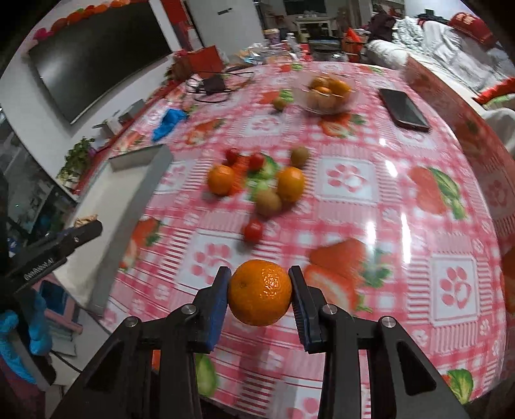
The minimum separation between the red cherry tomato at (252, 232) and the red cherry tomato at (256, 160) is 8cm.
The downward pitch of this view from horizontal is 52°.
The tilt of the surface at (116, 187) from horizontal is 1°.
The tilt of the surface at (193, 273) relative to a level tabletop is 0°.
